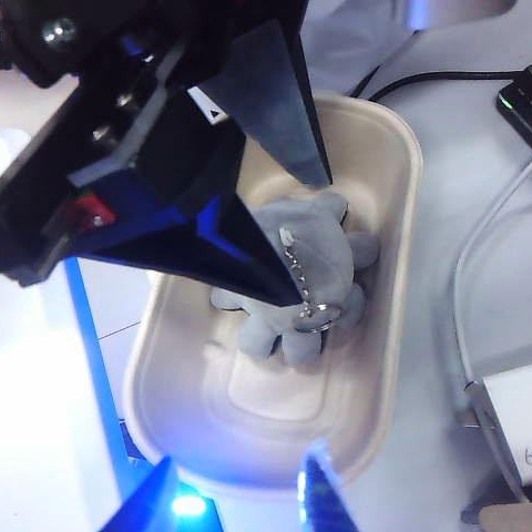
Question for the scene: gripper goes 5.8 cm ahead in its facing direction — is the box near (x=396, y=331) still beyond it?

Yes.

Is the box near (x=396, y=331) left or right of the gripper, and by how much, in centimeters? Leave out the unit. Positive means left.

-5.1

